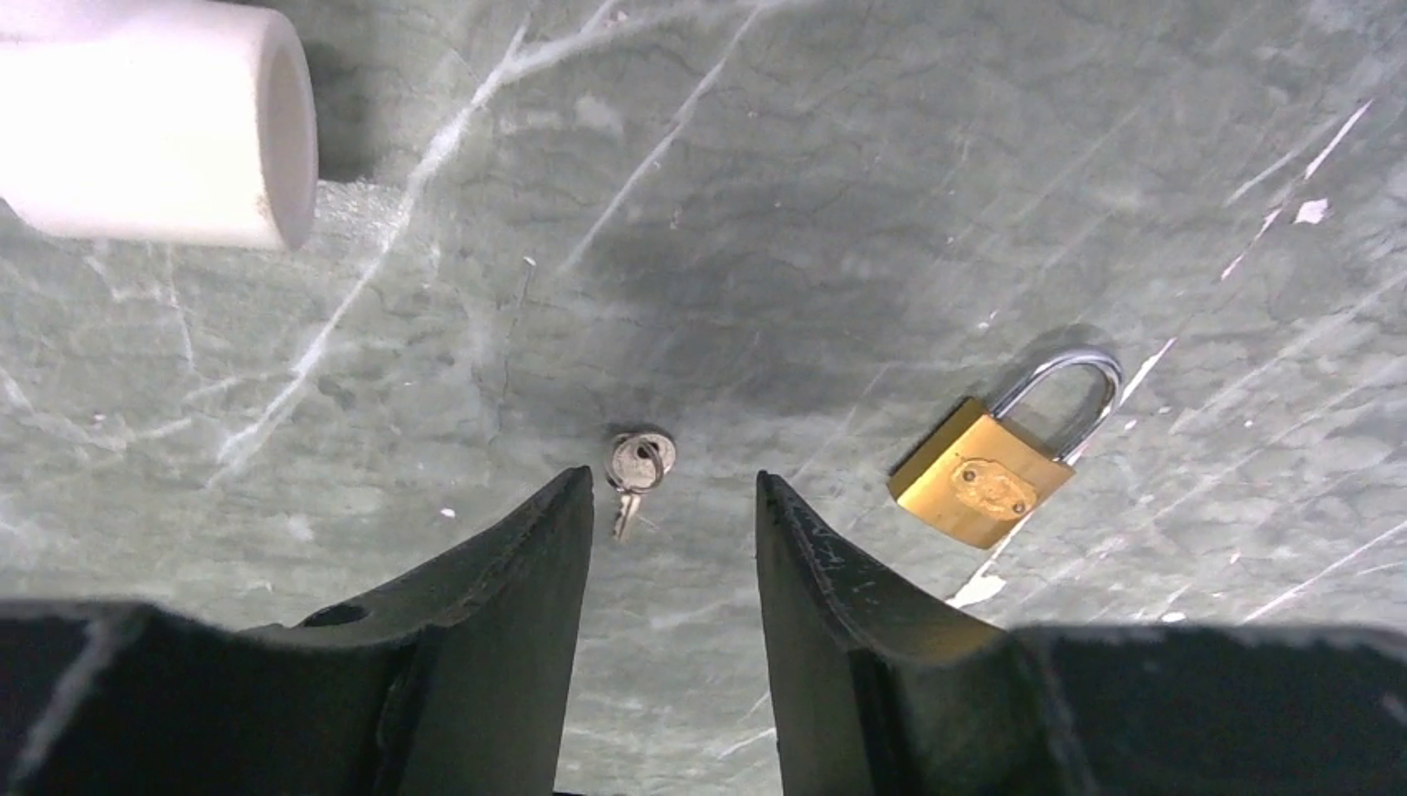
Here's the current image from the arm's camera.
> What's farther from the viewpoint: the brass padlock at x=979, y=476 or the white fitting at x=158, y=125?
The brass padlock.
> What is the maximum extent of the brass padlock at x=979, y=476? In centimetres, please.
5.6 centimetres.
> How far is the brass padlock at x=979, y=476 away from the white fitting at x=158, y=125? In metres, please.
0.167 metres.
